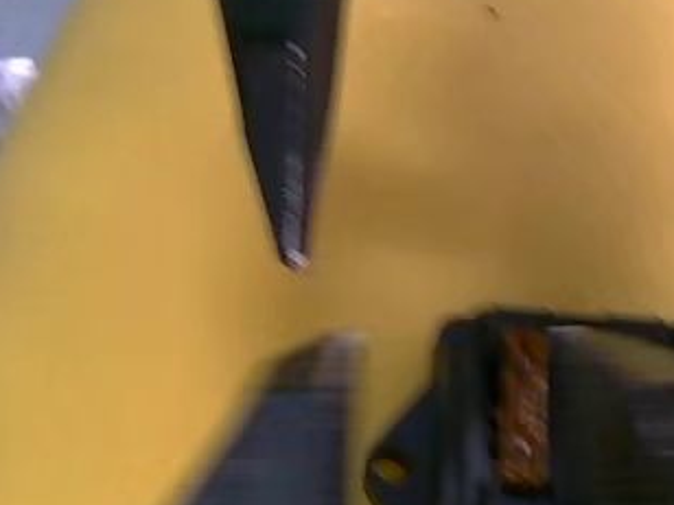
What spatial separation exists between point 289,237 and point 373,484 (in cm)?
4.1

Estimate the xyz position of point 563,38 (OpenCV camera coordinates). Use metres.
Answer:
(0.051, -0.048, 0.191)

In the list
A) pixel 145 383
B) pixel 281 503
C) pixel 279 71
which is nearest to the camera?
pixel 281 503

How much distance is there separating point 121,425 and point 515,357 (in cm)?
6.8

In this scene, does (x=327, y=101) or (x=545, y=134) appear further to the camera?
(x=545, y=134)

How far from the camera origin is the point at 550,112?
0.179m

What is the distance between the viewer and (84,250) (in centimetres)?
16.4

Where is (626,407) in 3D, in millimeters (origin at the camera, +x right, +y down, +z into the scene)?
(27, 14, 77)

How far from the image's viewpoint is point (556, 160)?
172mm

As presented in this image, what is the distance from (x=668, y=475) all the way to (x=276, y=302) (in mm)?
97

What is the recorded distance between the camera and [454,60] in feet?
0.614

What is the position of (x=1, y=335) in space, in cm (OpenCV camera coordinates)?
(-5.9, 1.5, 15.5)

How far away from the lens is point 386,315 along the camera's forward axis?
15.4cm

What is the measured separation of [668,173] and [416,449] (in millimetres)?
82

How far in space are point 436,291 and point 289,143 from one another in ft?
0.181

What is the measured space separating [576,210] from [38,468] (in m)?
0.107

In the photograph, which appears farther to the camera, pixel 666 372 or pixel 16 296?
pixel 16 296

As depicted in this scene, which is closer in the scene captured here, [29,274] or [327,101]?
[327,101]

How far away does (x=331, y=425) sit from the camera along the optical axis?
0.241 feet

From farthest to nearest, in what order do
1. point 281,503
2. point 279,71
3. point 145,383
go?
point 145,383
point 279,71
point 281,503

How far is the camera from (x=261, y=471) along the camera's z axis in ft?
0.226

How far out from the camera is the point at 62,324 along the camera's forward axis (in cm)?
15.6

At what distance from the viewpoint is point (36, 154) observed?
0.177 metres
